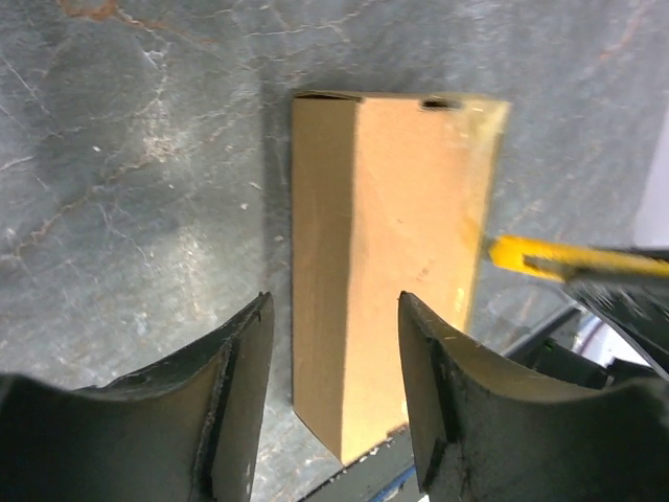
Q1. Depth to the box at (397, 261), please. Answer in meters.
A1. The depth is 0.191 m.

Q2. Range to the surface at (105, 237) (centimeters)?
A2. Looks like 15.5 cm.

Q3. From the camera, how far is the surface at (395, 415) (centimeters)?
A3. 22.7 cm.

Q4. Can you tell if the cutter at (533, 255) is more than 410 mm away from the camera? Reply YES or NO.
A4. NO

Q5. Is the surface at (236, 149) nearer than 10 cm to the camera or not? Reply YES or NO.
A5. NO

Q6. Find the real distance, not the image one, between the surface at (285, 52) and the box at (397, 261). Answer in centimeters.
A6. It comes to 10.5 cm.

